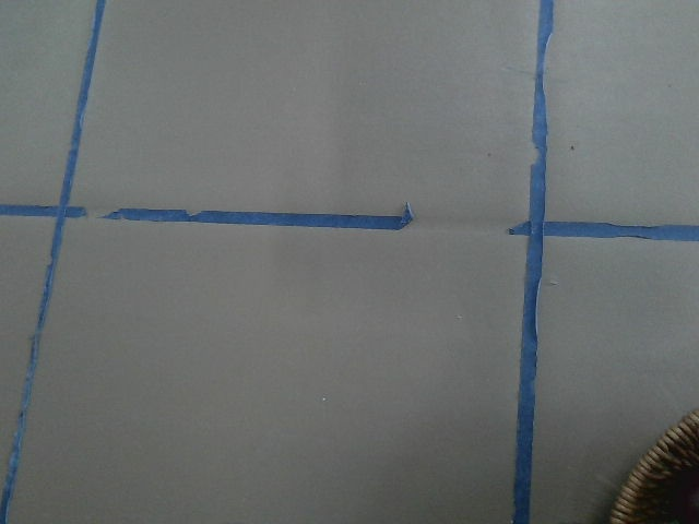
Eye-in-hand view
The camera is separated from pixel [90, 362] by 41 centimetres.
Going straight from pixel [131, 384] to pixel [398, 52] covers 33 centimetres.
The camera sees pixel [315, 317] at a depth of 37 centimetres.
